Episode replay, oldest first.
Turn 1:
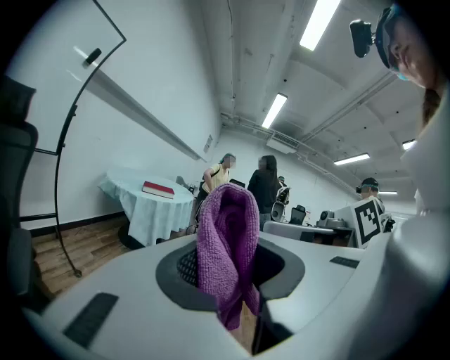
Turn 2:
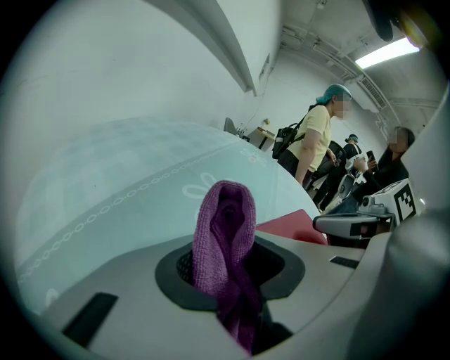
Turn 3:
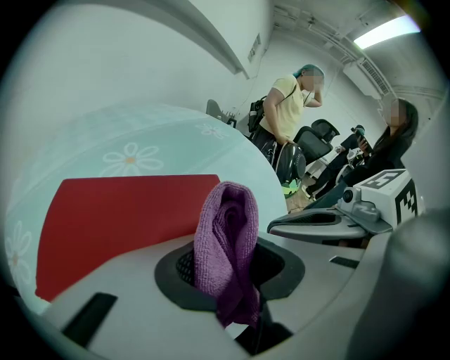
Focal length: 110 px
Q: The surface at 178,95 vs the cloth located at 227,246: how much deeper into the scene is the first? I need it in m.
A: 0.73 metres.
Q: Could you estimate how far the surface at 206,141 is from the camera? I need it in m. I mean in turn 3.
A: 0.37 metres.
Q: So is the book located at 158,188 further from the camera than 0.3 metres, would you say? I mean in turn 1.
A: Yes.
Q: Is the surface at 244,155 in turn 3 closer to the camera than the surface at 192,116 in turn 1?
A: Yes.
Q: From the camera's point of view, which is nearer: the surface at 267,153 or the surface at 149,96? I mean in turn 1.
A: The surface at 149,96.
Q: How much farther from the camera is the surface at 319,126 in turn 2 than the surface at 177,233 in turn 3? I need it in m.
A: 0.37 metres.
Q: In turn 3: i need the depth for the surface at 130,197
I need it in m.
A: 0.11 metres.
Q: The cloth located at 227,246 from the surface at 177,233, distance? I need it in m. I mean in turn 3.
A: 0.07 metres.
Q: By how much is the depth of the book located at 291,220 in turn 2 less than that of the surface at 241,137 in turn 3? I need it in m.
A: 0.34 metres.
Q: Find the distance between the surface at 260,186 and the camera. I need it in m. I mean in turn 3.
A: 0.30 metres.
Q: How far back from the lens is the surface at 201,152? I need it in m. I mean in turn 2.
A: 0.35 metres.
